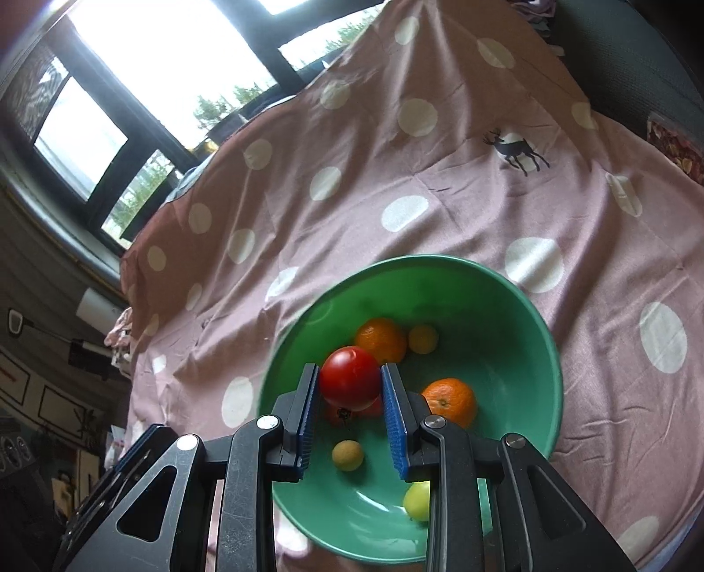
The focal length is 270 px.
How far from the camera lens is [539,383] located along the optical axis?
12.8cm

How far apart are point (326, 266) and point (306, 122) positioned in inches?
12.79

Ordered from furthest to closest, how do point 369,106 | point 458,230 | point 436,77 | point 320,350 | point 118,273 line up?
point 118,273
point 369,106
point 436,77
point 458,230
point 320,350

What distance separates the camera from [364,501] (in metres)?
0.171

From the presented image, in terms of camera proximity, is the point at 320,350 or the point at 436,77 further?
the point at 436,77

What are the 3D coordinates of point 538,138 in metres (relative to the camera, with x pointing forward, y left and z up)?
(0.271, -0.274, 0.239)

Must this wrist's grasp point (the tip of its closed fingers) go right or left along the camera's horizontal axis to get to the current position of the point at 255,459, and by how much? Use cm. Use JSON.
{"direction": "left", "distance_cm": 2.7}

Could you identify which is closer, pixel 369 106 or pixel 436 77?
pixel 436 77

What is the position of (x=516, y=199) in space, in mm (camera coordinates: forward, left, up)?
(263, -197, 122)

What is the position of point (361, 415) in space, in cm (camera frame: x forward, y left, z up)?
(22.4, -0.9, -10.0)

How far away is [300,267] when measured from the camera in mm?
386

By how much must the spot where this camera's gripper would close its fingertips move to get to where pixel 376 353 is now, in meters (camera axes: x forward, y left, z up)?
(0.088, -0.019, -0.005)

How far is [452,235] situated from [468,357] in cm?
14.7

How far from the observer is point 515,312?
0.145m

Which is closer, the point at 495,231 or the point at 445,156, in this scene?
the point at 495,231

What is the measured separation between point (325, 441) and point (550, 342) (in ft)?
0.637

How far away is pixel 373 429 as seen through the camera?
214 millimetres

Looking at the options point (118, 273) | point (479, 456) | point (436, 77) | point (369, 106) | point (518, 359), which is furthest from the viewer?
point (118, 273)

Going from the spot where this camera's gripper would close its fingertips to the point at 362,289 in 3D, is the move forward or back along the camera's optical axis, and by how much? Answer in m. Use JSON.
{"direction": "forward", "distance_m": 0.096}

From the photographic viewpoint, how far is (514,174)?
0.281 m

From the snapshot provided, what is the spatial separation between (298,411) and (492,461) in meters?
0.066

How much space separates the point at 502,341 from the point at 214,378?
37.8 centimetres

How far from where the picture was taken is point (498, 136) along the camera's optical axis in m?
0.303

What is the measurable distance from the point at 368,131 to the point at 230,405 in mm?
491

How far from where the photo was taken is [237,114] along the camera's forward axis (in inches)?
37.55

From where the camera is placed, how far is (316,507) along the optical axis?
0.146 m

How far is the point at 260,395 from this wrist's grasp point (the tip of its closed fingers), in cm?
10.5
